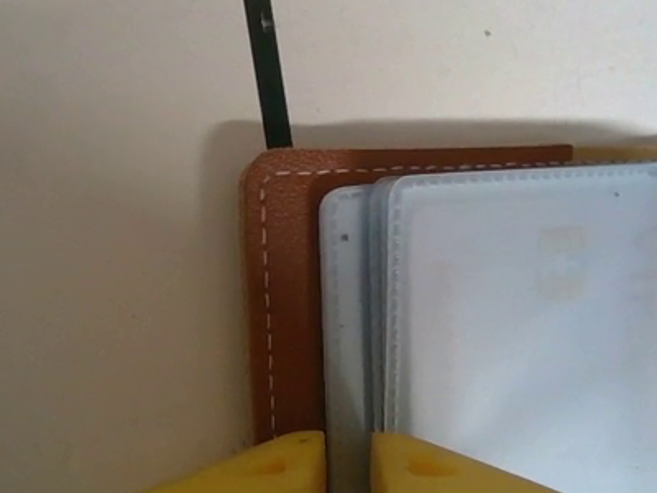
How far ahead of the fingertips is the brown cover seen at [286, 290], measured along the gripper's pointing direction?
Answer:
0.011 m along the approach axis.
on the wrist cam picture how far up or down is the brown cover seen at [286, 290] from where the fingers aim
Answer:
Around 0.022 m up, I think.
how far sideways is the brown cover seen at [286, 290] from the tool tip
Answer:
My estimate is 0.009 m left.
